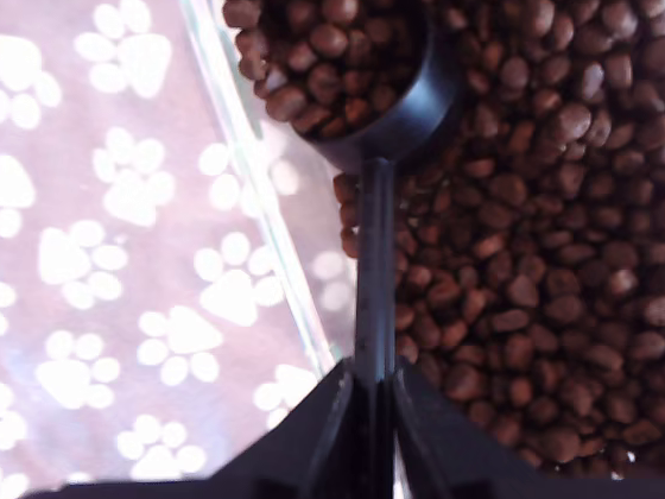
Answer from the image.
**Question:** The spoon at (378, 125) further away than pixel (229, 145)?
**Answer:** nope

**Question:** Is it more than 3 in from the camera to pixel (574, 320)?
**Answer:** yep

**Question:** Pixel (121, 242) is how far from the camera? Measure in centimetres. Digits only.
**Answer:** 20.3

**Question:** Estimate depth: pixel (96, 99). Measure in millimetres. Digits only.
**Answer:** 196

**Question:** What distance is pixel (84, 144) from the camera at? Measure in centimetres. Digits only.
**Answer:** 20.0

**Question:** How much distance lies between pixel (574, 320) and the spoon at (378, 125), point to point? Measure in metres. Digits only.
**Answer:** 0.074

